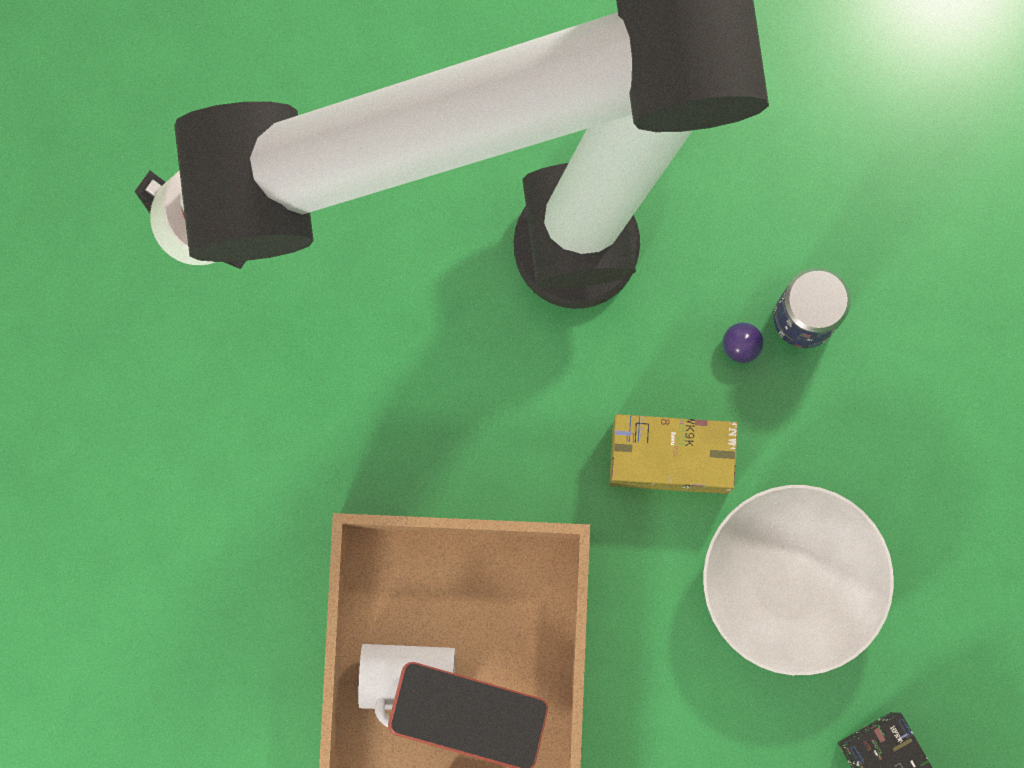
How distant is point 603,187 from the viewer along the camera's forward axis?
2.15m

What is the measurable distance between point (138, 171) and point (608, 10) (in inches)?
20.80

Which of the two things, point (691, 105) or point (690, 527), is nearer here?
point (691, 105)

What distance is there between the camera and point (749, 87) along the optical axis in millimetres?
1782

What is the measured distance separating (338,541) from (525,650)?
0.23 metres

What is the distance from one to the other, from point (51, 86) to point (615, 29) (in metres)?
0.99

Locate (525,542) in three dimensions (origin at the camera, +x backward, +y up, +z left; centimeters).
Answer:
(-256.2, -16.4, -1.4)

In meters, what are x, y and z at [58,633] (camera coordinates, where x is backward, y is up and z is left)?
(-2.555, -0.258, 0.469)

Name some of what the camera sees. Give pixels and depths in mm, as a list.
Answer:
- ball (742, 342): 2548 mm
- box (673, 454): 2505 mm

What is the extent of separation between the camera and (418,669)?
2.46 metres

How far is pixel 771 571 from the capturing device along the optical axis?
2556mm

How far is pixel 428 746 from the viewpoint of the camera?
8.320 feet

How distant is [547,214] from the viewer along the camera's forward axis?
242.2 cm

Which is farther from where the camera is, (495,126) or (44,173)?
(44,173)

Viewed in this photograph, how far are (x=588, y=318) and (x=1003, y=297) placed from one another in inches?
17.20

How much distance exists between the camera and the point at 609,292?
100.94 inches

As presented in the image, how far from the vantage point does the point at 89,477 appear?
257.5 centimetres

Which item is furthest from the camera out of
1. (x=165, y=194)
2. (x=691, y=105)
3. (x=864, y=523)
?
(x=864, y=523)
